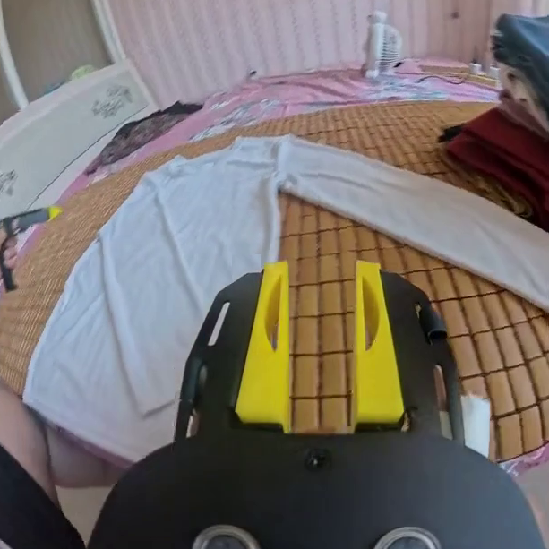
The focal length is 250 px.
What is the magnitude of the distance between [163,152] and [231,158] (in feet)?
1.479

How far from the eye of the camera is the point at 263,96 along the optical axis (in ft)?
3.387

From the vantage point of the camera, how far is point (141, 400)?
256 millimetres

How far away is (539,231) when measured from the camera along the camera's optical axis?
0.659 ft

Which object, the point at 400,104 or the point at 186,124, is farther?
the point at 186,124

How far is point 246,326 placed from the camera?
87 millimetres

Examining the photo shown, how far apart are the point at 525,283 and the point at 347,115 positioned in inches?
24.76

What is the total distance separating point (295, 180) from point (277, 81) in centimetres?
125.4

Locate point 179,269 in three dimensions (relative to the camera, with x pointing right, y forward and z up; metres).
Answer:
(-0.144, 0.372, 0.007)

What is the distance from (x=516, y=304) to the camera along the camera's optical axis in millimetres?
182

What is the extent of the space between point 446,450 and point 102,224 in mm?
780

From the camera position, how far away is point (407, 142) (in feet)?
1.407

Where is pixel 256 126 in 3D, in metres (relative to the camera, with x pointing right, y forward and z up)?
(-0.071, 0.717, 0.460)

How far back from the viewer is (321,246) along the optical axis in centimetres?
31.4

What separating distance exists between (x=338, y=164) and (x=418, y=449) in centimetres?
45.7

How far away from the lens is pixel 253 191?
44.6 centimetres

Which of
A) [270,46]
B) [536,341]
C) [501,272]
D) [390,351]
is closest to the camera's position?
[390,351]

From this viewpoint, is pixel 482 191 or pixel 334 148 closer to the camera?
pixel 482 191

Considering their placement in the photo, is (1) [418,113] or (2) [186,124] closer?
(1) [418,113]

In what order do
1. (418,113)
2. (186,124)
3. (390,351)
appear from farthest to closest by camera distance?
(186,124)
(418,113)
(390,351)

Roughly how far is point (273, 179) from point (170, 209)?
0.231 meters

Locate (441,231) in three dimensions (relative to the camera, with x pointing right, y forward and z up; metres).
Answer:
(0.204, 0.261, 0.053)

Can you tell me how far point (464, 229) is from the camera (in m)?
0.251
